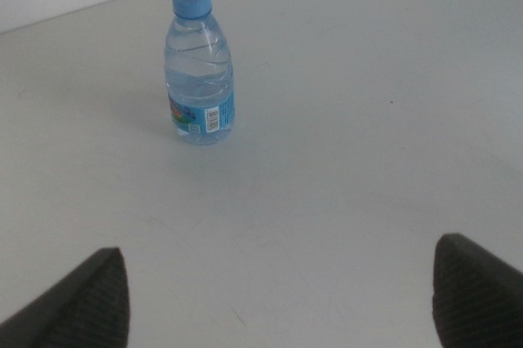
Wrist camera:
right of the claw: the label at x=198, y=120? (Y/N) N
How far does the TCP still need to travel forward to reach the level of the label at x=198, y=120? 36.3cm
